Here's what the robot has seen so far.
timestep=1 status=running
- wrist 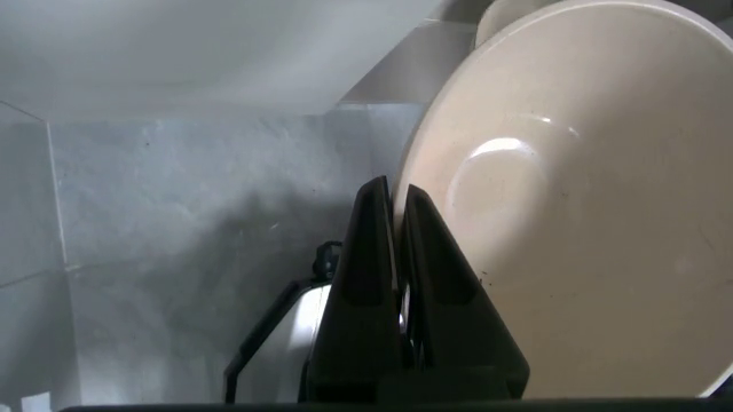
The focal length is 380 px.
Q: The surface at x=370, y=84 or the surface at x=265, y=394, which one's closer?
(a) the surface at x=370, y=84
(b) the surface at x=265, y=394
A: b
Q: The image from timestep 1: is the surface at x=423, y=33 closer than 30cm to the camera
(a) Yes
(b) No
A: b
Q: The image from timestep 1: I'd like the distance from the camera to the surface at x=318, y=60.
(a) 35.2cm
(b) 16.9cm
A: a
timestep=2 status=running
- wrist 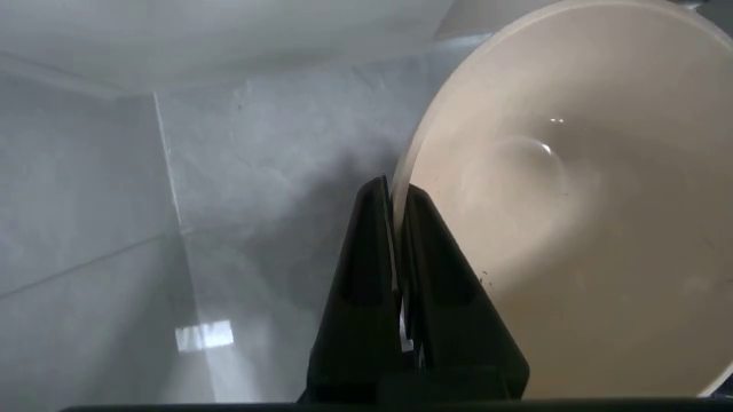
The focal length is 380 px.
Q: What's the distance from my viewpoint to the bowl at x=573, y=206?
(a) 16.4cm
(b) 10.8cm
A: a
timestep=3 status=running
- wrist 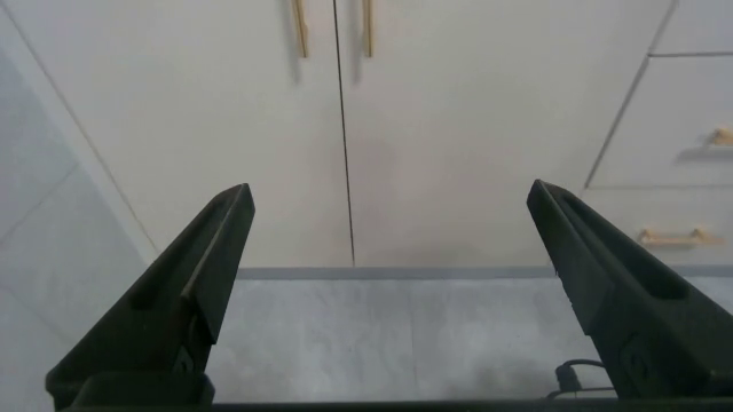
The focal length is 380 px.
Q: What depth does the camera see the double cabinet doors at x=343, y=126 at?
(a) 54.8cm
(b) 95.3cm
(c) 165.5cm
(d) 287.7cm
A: a
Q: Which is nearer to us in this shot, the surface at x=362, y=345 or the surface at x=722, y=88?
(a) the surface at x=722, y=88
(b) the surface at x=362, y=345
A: a
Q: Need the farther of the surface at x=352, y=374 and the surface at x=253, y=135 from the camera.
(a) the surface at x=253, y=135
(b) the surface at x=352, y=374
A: b
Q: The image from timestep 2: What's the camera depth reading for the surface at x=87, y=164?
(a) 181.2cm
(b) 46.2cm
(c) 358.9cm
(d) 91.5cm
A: b
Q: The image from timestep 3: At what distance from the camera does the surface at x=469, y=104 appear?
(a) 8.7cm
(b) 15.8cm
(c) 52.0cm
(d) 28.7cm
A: c
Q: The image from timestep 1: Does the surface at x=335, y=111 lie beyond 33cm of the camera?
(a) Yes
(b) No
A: a
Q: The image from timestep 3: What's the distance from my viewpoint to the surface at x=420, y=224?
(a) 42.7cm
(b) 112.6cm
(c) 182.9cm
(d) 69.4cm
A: d
